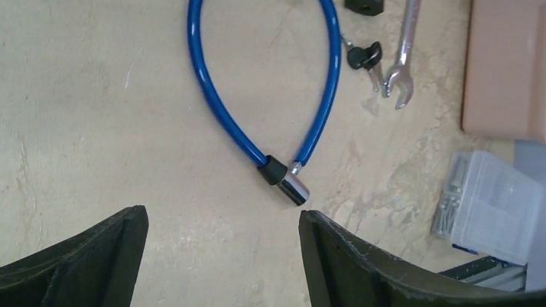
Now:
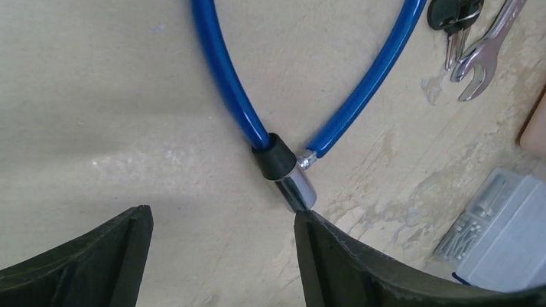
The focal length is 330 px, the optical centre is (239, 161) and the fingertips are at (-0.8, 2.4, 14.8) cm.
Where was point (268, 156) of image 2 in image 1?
[267, 169]
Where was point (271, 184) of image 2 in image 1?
[276, 190]
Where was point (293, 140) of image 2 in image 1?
[283, 158]
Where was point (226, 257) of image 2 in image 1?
[260, 251]
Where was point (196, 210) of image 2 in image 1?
[231, 217]
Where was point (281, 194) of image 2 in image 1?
[284, 194]
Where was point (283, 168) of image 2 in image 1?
[279, 174]
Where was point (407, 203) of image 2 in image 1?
[388, 191]
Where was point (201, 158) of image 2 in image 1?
[226, 181]
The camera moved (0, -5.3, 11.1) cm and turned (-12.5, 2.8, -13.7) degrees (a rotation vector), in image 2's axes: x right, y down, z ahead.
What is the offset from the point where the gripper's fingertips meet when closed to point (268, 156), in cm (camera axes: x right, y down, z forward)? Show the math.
In image 1: (267, 169)
Lens distortion: small
With the camera's turn undone = (267, 169) rotated by (12.5, -2.8, 13.7) degrees = (257, 102)
Parallax in y = 102 - 156 = -54 px
Pixels from centre = 102 - 161 = -59 px
Depth = (focal length × move down - pixels from centre × move ahead) / parallax = (330 × (-5.3) - (-59) × 11.1) / (-54) = (-1749 - (-654.9)) / (-54) = -1094.1 / (-54) = 20.3 cm
Right of the camera = (x - centre x) × depth / focal length = (268 - 239) × 20.3 / 330 = 1.8 cm
Down from the camera = (y - centre y) × depth / focal length = (156 - 161) × 20.3 / 330 = -0.3 cm
From the fingertips = (right, down, depth) - fingertips = (1.8, -0.3, 20.3) - (-0.8, 2.4, 14.8) = (2.6, -2.7, 5.5) cm
Between the fingers? no
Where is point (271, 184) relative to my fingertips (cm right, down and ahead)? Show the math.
In image 1: (276, 190)
Lens distortion: small
With the camera's turn undone = (276, 190) rotated by (12.5, -2.8, 13.7) degrees = (261, 124)
Parallax in y = 124 - 184 = -60 px
Pixels from centre = 124 - 161 = -37 px
Depth = (focal length × move down - pixels from centre × move ahead) / parallax = (330 × (-5.3) - (-37) × 11.1) / (-60) = (-1749 - (-410.7)) / (-60) = -1338.3 / (-60) = 22.3 cm
Right of the camera = (x - centre x) × depth / focal length = (271 - 239) × 22.3 / 330 = 2.2 cm
Down from the camera = (y - centre y) × depth / focal length = (184 - 161) × 22.3 / 330 = 1.6 cm
From the fingertips = (right, down, depth) - fingertips = (2.2, 1.6, 22.3) - (-0.8, 2.4, 14.8) = (3.0, -0.8, 7.5) cm
Between the fingers? no
